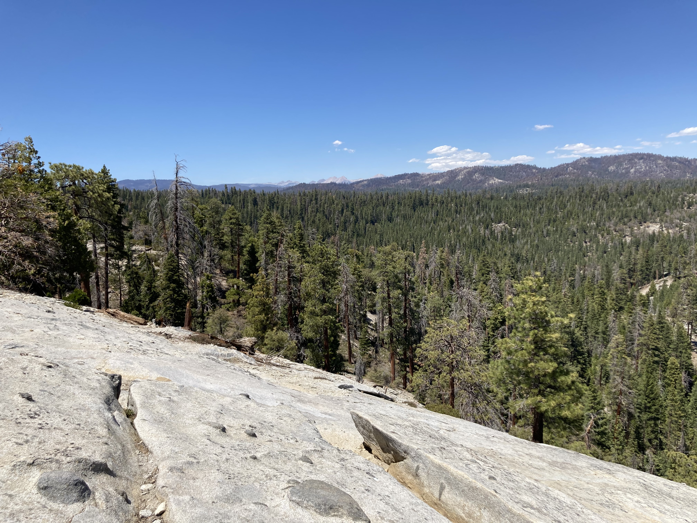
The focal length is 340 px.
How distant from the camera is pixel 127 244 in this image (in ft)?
167

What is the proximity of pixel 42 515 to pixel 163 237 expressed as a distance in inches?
746

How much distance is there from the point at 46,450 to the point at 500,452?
8372 mm

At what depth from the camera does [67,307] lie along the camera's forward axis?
44.7ft

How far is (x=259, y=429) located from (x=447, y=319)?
54.9 feet

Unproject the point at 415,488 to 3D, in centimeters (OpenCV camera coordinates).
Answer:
(116, 396, 599)

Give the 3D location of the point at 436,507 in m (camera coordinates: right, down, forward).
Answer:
(1.43, 4.00, 5.59)

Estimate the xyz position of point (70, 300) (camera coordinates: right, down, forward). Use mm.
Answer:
(-13034, 1846, 16094)

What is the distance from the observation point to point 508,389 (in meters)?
17.7

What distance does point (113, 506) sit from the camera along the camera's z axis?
3.86 m

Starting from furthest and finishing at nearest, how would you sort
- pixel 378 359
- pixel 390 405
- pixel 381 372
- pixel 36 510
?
pixel 378 359 → pixel 381 372 → pixel 390 405 → pixel 36 510

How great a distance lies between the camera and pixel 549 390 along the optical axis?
16.3 metres

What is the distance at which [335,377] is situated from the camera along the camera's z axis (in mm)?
14844

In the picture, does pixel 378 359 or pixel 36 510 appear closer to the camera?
pixel 36 510

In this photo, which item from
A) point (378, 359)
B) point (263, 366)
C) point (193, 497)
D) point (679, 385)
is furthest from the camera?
point (679, 385)

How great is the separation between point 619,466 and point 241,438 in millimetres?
9026

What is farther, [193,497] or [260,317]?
[260,317]

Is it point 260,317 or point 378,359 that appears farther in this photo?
point 378,359

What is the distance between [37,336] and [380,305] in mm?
23423

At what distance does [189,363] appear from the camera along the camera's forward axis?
34.3 ft

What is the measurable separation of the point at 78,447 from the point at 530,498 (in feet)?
21.7

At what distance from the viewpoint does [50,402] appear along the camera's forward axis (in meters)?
5.37

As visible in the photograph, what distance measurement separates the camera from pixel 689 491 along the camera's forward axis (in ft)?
24.3
